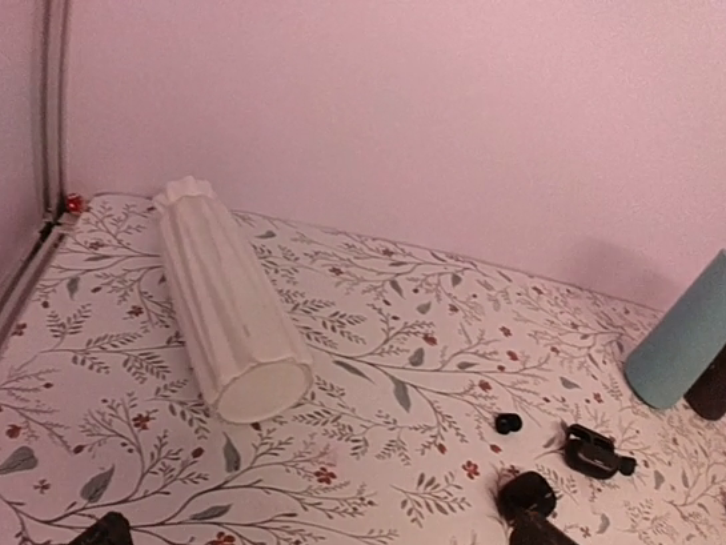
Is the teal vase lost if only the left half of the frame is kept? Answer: yes
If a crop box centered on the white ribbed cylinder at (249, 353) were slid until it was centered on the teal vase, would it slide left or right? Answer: right
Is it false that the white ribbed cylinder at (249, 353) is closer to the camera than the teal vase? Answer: no
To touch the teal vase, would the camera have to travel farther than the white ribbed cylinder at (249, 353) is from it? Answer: yes
